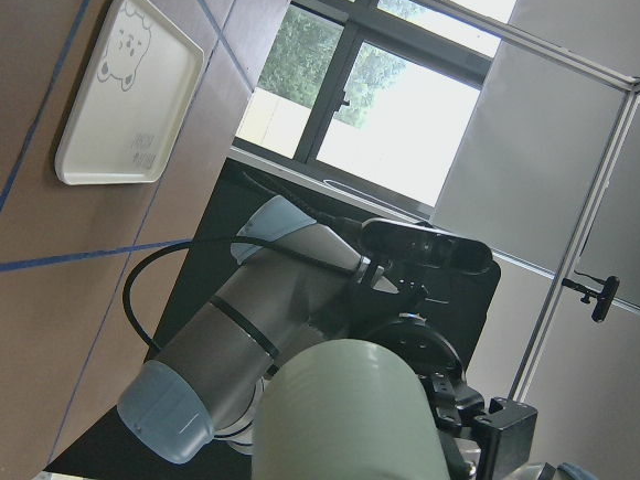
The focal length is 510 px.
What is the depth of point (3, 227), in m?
0.499
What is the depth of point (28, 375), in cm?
67.7
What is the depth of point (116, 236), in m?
0.789
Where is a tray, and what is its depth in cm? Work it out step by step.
Location: (140, 77)
Opposite edges: (102, 183), (164, 16)
Apparent size = sqrt((164 - 102)**2 + (183 - 16)**2) = 178 px
True size ~ 22.5 cm
Depth = focal length * true size / apparent size = 510 * 22.5 / 178 = 64.5 cm
